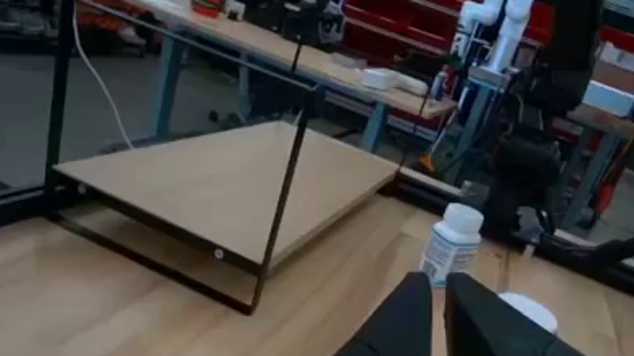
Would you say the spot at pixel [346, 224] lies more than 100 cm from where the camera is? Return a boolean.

false

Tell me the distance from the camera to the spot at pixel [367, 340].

roughly 7.3 cm

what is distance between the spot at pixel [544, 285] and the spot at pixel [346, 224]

roughly 25.9 cm

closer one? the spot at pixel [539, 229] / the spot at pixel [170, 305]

the spot at pixel [170, 305]

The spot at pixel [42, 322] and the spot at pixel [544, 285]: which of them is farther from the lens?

the spot at pixel [544, 285]

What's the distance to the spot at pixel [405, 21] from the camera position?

roughly 495.8 cm

